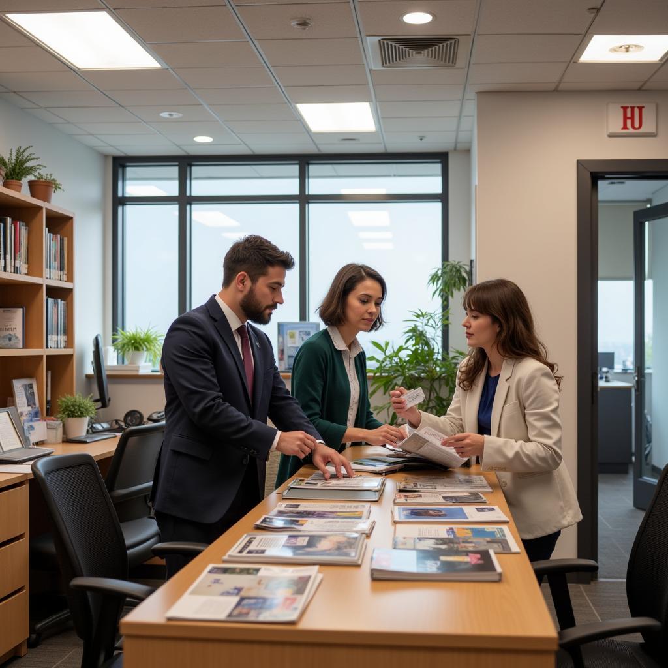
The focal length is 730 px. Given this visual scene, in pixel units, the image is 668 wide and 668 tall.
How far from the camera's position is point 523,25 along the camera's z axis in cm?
351

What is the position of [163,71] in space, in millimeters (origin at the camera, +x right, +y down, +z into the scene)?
(-967, -1488, 4125)

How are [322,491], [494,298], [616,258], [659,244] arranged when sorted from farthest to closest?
[616,258]
[659,244]
[494,298]
[322,491]

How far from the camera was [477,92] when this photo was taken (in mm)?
4484

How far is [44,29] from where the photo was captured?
11.8 ft

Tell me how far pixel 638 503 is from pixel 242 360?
467 cm

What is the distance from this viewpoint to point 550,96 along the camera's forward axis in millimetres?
4457

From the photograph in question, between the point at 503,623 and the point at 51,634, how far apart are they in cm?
294

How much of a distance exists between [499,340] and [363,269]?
64 cm

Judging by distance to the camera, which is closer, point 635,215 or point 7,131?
point 7,131

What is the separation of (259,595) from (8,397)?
3.36 metres

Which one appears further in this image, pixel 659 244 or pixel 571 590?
pixel 659 244

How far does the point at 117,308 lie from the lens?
629 cm

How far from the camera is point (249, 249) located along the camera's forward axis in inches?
91.0

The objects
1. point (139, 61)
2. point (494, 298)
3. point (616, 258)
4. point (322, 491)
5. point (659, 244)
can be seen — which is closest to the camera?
point (322, 491)

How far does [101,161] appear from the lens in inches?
242

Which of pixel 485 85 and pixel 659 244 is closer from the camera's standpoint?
pixel 485 85

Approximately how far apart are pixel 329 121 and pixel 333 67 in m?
1.06

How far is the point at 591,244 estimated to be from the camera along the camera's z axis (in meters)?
4.44

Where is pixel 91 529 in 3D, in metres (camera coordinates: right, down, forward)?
(-0.69, 0.55, 2.06)

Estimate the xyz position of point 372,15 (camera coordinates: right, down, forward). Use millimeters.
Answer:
(178, -1489, 3402)

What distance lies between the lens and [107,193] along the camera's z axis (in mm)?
6215

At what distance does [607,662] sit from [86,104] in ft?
14.3
